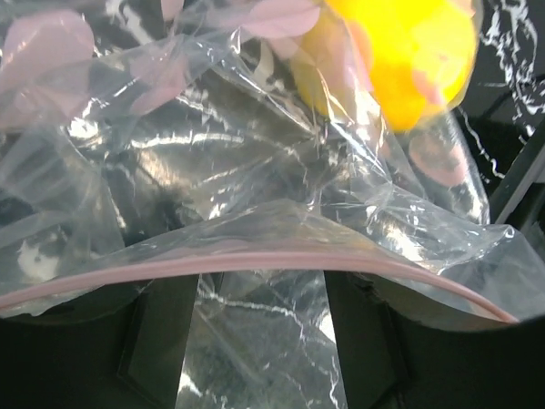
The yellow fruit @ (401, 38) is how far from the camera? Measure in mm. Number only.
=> 164
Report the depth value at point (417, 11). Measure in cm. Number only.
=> 16.2
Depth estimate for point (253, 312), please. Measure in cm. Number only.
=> 18.7
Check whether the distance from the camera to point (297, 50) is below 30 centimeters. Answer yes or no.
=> Yes.
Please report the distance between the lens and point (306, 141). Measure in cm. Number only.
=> 18.5
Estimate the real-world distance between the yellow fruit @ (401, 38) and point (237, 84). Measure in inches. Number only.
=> 3.1
